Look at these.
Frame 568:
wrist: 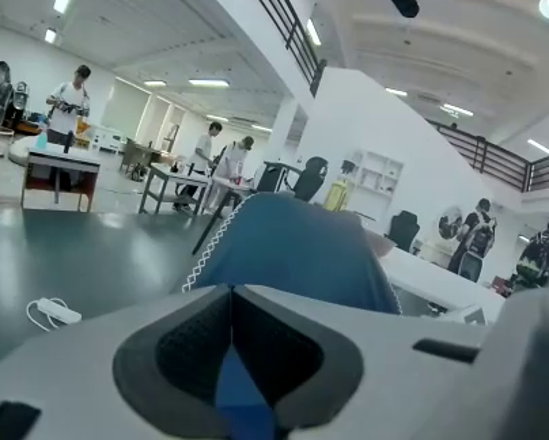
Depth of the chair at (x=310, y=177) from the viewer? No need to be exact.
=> Its depth is about 6 ft.
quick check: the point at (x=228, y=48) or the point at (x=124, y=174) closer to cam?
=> The point at (x=228, y=48) is closer.
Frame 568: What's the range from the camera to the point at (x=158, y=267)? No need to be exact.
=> Somewhere near 4 ft.
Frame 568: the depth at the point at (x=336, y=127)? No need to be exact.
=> About 13 ft.
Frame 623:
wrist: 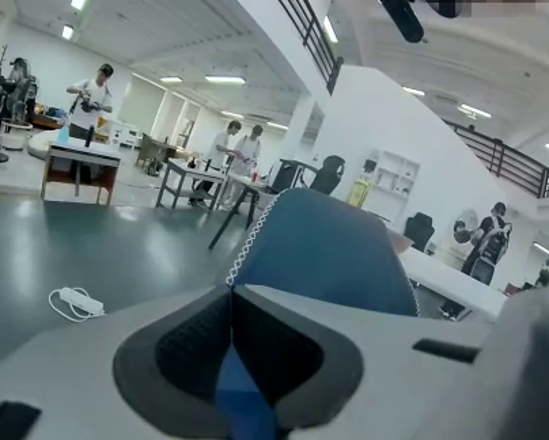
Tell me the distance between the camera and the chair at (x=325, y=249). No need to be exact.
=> 1 ft or so.
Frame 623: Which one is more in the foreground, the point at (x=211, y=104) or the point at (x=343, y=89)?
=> The point at (x=343, y=89) is closer to the camera.
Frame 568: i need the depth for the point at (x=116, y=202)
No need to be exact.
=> Roughly 8 ft from the viewpoint.
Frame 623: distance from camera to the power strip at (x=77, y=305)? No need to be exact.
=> That's 2 ft.
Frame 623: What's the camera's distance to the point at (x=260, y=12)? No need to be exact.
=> That's 5 ft.
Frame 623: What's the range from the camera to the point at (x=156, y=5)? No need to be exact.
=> Maybe 5 ft.
